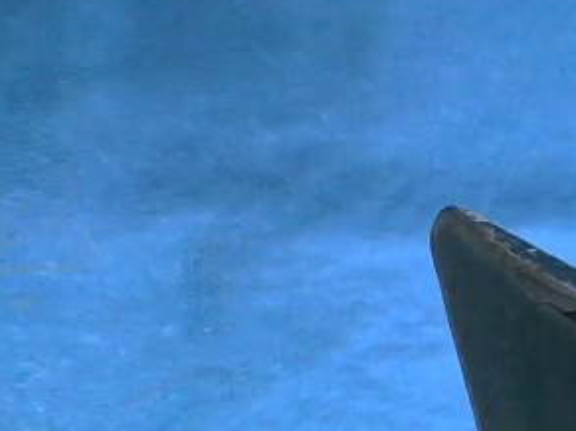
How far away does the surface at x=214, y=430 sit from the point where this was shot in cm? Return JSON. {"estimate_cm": 23.3}
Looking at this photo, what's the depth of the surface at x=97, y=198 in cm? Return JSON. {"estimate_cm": 18.3}
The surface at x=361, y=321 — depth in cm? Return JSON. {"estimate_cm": 22.4}
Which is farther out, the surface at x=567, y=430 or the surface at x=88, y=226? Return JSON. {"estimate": "surface at x=88, y=226"}
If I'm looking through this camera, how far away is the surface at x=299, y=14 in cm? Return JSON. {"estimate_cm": 17.0}
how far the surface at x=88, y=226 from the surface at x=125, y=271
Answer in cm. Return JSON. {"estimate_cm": 1.7}
